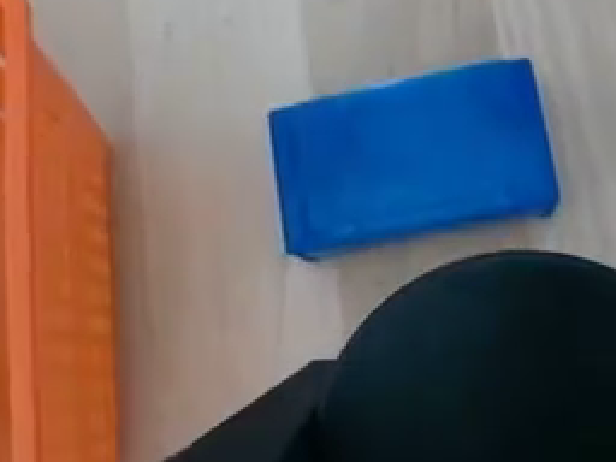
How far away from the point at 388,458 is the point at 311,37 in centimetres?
14.0

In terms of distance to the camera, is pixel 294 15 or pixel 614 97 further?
pixel 294 15

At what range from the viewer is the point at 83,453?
163mm

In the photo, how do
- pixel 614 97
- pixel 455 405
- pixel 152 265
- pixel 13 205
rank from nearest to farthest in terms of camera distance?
pixel 455 405 < pixel 13 205 < pixel 614 97 < pixel 152 265

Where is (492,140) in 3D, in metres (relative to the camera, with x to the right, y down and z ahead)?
(0.039, -0.019, 0.163)

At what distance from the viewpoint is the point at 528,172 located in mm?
160

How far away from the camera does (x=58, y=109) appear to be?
0.555 feet

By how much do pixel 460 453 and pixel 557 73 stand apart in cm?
12.8

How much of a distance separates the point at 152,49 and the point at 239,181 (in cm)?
4.2

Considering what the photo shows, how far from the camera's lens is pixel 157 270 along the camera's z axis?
196 mm

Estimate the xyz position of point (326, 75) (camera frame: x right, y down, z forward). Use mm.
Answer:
(5, -38, 192)

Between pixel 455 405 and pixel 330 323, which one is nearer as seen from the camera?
pixel 455 405

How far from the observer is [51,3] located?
0.707 ft

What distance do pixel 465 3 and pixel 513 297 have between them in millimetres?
129

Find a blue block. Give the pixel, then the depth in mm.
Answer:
[412,160], 167 mm

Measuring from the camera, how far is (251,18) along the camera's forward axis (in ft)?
0.657

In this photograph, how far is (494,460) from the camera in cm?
7.1

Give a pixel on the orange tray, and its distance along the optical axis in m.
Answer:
[49, 244], 0.156 m

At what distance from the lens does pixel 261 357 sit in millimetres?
186
